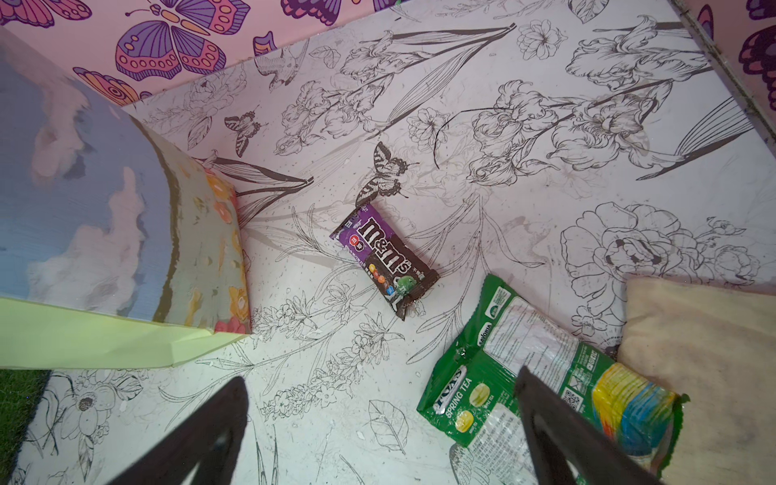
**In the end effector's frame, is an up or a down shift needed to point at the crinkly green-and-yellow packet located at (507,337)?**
down

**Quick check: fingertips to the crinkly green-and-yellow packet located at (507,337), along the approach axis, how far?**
10.9 cm

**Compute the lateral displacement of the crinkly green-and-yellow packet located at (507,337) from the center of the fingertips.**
right: 10.5 cm

